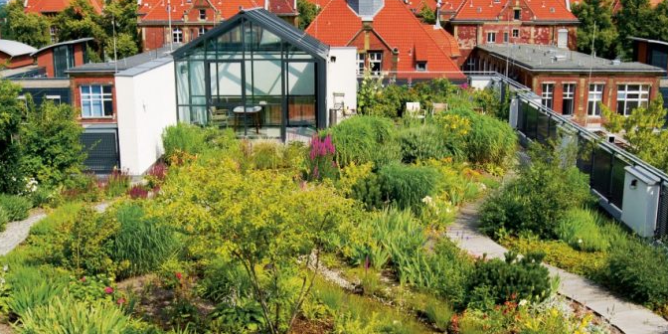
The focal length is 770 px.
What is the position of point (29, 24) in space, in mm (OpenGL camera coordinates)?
(-24101, 11273, -61630)

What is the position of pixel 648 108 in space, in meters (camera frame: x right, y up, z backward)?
(7.26, 1.34, -17.81)

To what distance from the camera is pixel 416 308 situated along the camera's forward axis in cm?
1197

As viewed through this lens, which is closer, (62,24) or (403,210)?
(403,210)

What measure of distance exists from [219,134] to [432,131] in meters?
6.39

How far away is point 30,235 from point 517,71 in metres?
26.3

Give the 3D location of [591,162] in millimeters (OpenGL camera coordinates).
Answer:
(5907, 102, -17638)

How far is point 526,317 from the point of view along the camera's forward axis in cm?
1082

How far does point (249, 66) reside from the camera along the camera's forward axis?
24.1 meters

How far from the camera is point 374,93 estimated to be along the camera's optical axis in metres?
27.5

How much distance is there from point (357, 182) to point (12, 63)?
36422mm

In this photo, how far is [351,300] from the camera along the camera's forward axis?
1199 centimetres

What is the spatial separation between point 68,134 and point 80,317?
31.7 ft

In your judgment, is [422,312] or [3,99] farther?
[3,99]

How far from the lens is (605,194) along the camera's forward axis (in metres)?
16.7

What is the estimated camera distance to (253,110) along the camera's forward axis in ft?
79.8

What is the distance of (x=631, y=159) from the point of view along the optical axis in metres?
15.5

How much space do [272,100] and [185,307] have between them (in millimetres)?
14124

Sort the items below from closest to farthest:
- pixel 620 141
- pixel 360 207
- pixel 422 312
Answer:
pixel 422 312, pixel 360 207, pixel 620 141

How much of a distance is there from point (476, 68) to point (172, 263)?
130ft

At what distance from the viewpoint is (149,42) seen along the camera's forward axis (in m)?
58.3

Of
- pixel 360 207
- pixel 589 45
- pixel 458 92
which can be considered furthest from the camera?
pixel 589 45

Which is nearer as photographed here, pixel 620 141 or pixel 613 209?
pixel 613 209
